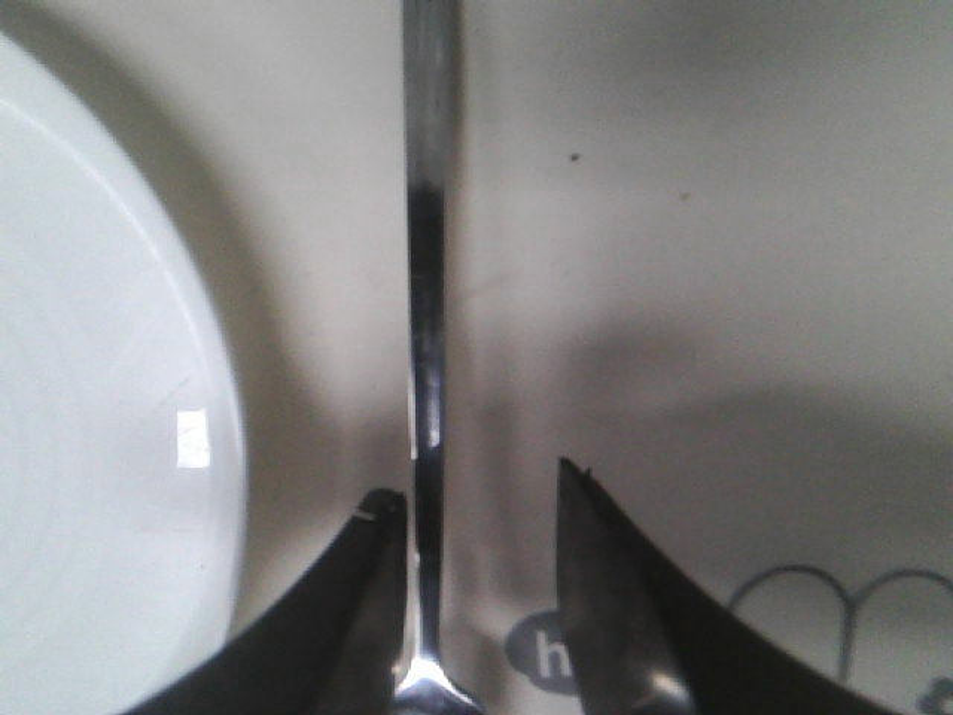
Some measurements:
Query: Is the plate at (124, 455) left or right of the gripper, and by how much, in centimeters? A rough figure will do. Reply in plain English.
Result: Centering the tool tip on the plate at (124, 455) calls for a sideways translation of 7 centimeters left.
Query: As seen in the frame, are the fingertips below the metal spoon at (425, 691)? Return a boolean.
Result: False.
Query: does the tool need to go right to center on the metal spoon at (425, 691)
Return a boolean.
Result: False
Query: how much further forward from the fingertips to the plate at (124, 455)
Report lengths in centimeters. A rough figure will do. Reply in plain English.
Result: The forward distance from the fingertips along the gripper's axis to the plate at (124, 455) is 3 centimeters.
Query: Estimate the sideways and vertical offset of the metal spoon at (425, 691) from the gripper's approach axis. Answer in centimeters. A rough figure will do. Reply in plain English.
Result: To center the metal spoon at (425, 691) on the tool axis, the gripper moves 1 centimeter left and 5 centimeters down.
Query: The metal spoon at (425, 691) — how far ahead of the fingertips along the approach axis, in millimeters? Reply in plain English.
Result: The forward offset of the metal spoon at (425, 691) from the gripper's fingertips along the gripper's axis is 17 millimeters.
